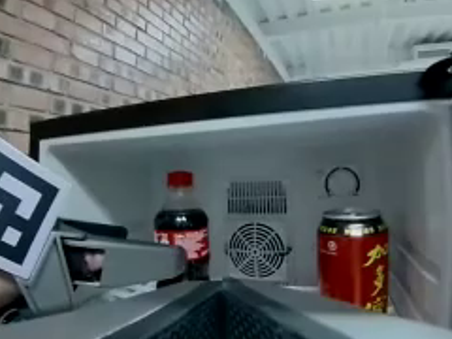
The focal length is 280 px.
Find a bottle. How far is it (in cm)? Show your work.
Location: (183, 219)
Edge pixels: (155, 225), (208, 225)
Apparent size = 208 - 155 = 53 px
Physical size ≈ 5.6 cm
Depth = focal length × physical size / apparent size = 280 × 5.6 / 53 = 29.6 cm
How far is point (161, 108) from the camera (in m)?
0.229
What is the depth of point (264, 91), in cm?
20.1
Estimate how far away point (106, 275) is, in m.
0.185
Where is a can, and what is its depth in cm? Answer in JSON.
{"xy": [353, 253], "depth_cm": 21.8}
